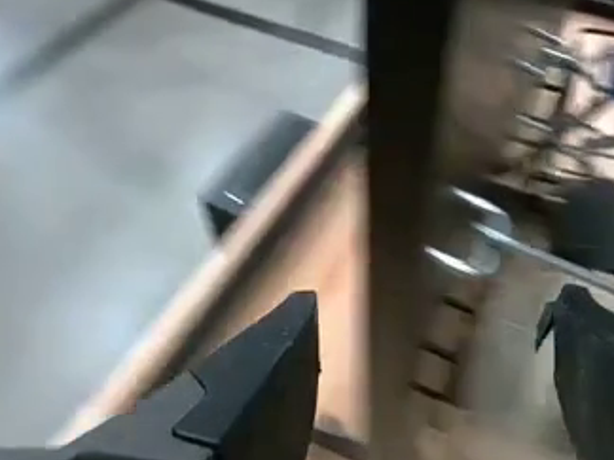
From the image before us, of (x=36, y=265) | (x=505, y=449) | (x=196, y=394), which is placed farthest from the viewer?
(x=36, y=265)

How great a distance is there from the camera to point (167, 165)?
1.70 m

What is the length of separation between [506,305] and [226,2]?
1.97 metres

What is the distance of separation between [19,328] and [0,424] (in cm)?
21.7

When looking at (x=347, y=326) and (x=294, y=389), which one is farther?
(x=347, y=326)

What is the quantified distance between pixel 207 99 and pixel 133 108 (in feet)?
0.70

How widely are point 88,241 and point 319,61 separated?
0.88 m

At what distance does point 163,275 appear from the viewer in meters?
1.48

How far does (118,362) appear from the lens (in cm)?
134.7

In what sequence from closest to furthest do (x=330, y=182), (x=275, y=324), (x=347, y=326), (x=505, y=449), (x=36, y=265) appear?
(x=275, y=324) < (x=505, y=449) < (x=347, y=326) < (x=330, y=182) < (x=36, y=265)

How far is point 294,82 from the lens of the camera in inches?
74.10

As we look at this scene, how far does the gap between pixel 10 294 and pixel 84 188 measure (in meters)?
0.33

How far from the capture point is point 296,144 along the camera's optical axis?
3.335 feet

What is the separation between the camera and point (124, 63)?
2.00 meters

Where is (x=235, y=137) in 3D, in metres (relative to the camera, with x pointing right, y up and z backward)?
(-0.193, 0.260, -1.749)

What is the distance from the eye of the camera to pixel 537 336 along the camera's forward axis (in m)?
0.42

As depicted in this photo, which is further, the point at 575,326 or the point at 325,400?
the point at 325,400

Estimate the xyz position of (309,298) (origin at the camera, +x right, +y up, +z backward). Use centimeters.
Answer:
(0.1, -1.1, -10.3)

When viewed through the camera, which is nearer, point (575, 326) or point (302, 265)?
point (575, 326)

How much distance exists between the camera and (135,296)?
4.750 ft

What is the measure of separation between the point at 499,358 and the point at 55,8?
7.300 ft

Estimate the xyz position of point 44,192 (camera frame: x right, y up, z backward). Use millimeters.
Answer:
(-669, 99, -1672)

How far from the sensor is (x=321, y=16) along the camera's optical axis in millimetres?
2092
